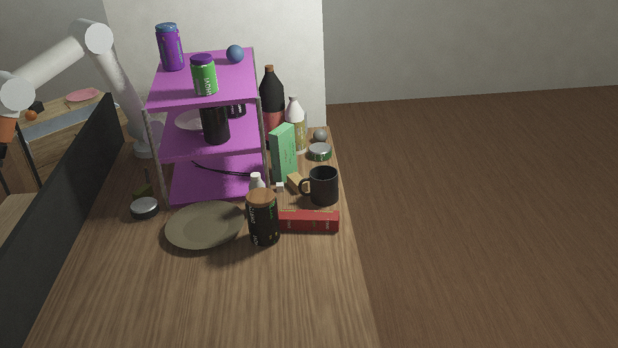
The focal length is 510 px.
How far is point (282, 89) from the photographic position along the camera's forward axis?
1759 millimetres

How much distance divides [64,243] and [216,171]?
525 millimetres

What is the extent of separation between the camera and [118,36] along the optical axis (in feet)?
6.575

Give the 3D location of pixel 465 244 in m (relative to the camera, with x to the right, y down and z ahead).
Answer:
(0.857, 0.388, 2.772)

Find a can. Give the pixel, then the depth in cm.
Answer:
[320,151], 177.1 cm

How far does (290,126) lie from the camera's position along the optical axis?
162.1 cm

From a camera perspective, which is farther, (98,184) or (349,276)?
(98,184)

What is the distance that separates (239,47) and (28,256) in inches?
34.31

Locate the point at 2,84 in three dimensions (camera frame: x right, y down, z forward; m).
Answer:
(-0.843, -0.246, 1.390)

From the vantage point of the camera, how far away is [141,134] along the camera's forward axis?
1.807 m

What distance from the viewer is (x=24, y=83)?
4.694 feet

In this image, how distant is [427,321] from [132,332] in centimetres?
154.2

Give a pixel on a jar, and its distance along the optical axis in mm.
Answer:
(262,216), 1346 mm

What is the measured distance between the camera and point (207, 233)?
146.4 cm

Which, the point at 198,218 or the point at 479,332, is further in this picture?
the point at 479,332

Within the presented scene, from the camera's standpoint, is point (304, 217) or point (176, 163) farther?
point (176, 163)

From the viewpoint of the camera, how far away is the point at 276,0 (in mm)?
1974

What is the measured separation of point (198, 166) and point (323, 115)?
70.4cm

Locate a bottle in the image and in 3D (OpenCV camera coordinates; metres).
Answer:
(297, 119), at (-0.040, -0.188, 1.756)

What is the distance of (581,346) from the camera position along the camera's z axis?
7.154 feet
